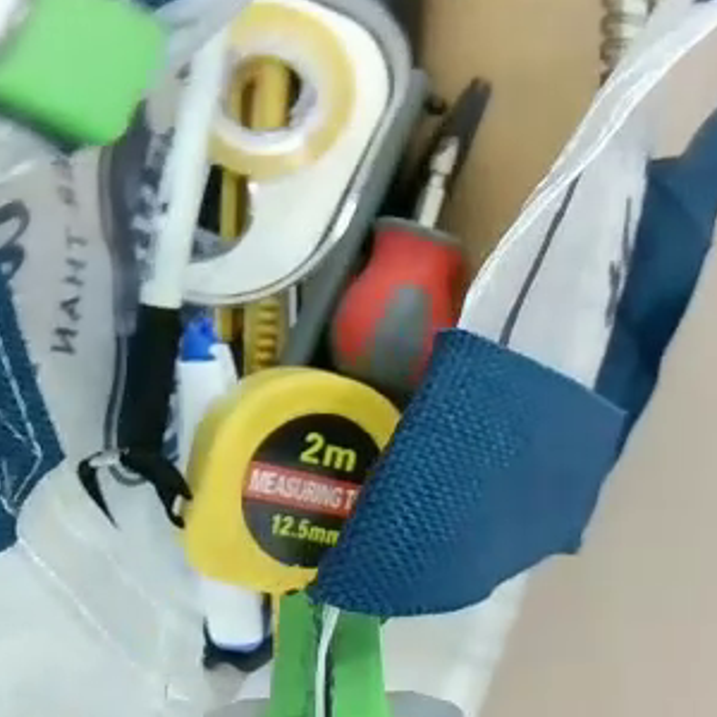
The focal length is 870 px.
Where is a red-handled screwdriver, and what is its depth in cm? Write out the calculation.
Pixel: (397, 302)
Edge pixels: (374, 244), (459, 283)
Size in pixels = sqrt((459 - 374)**2 + (283 - 244)**2) = 94 px
True size ~ 2.7 cm
Depth = focal length * true size / size in pixels = 870 * 2.7 / 94 = 25.0 cm
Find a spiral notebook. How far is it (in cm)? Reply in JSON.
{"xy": [546, 25], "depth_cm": 23.2}
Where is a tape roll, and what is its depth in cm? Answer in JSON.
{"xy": [276, 27], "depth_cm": 23.7}
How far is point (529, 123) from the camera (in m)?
0.242
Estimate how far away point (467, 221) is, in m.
0.258
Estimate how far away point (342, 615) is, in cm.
13.8
